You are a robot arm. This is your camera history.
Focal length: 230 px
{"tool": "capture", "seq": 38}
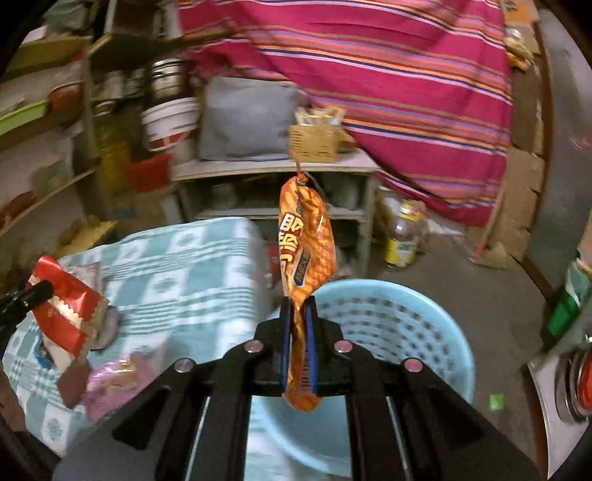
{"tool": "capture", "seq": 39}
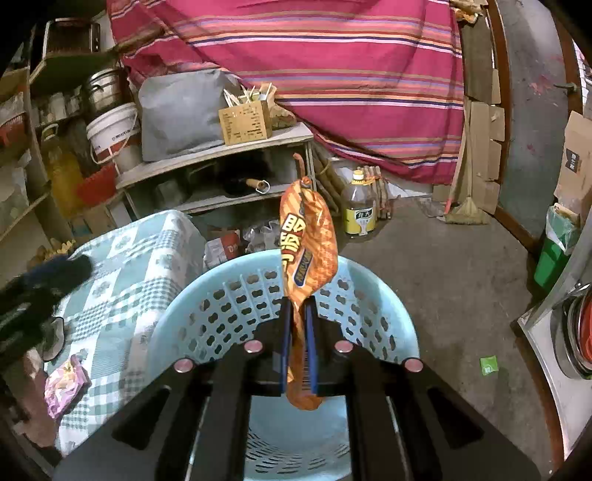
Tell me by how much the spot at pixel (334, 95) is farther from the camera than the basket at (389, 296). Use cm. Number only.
66.4
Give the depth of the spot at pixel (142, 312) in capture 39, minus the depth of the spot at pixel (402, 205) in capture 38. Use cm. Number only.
-73.5
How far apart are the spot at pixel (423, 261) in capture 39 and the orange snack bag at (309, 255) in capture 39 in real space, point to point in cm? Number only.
96.1
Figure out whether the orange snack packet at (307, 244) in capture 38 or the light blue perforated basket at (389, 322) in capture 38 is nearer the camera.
orange snack packet
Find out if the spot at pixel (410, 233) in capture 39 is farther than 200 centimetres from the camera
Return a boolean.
false
